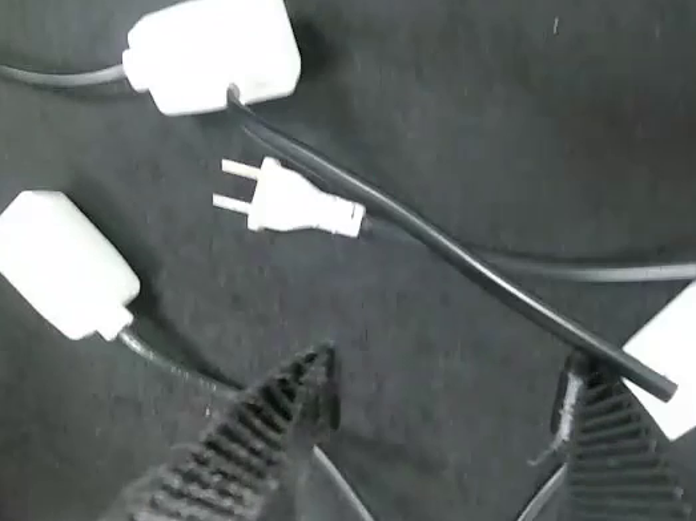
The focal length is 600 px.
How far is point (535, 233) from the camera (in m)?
0.210
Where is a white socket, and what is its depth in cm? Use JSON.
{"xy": [214, 48], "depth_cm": 19.1}
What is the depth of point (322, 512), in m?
0.236
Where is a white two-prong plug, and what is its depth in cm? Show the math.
Location: (289, 208)
Edge pixels: (287, 231), (291, 170)
Span in the image = sqrt((291 - 287)^2 + (231 - 170)^2) = 61 px
Physical span: about 2.1 cm
Distance from the camera = focal length * physical span / span in the image = 600 * 2.1 / 61 = 20.7 cm
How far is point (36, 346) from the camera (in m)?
0.240
